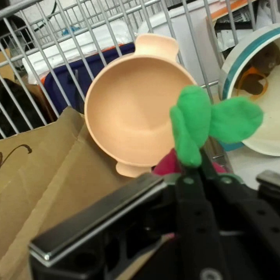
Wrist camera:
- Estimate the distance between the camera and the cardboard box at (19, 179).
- Approximately 213 millimeters
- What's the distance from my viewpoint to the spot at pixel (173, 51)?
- Approximately 256 millimeters
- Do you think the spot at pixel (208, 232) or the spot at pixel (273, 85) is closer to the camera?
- The spot at pixel (208, 232)
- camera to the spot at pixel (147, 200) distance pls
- Approximately 112 millimeters
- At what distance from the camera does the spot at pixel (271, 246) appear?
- Approximately 78 millimeters
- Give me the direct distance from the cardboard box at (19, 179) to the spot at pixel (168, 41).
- Approximately 168 millimeters
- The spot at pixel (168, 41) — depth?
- Approximately 252 millimeters
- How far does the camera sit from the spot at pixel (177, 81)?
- Approximately 286 millimeters
